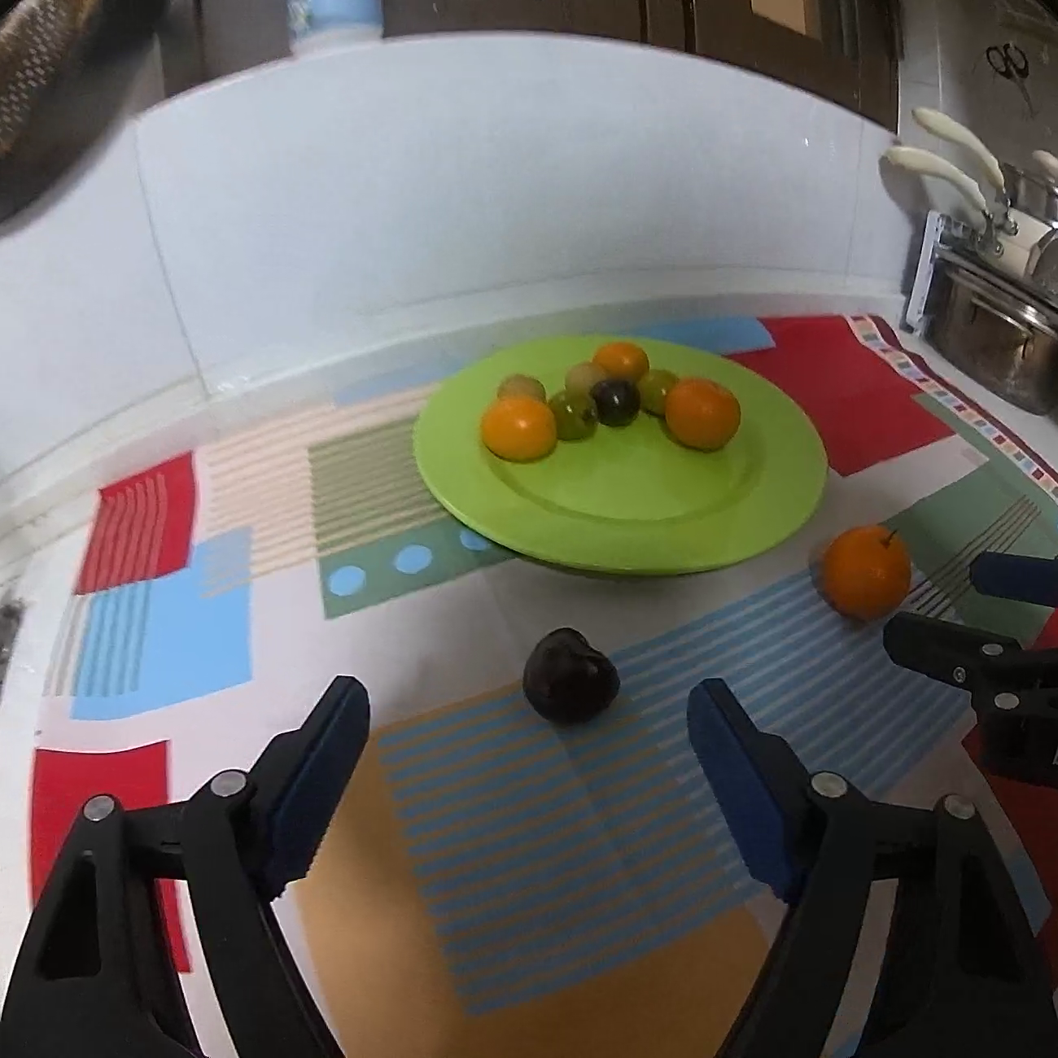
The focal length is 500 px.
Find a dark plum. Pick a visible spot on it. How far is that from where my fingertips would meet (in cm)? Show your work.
Where the fingertips would meet: at (527, 682), depth ≈ 13.1 cm
Dark plum: at (571, 676), depth ≈ 14.6 cm
Ahead = object depth − fingertip depth = 14.6 − 13.1 = 1.5 cm
Right of the fingertips ≈ 1.3 cm
Down from the fingertips ≈ 0.2 cm
Straight-line distance = √(ahead² + right² + down²) = √(1.5² + 1.3² + 0.2²) = 2.0 cm
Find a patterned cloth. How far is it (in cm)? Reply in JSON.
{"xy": [616, 855], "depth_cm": 12.6}
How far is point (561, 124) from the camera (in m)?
0.230
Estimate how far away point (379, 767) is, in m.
0.150
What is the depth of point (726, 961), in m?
0.098
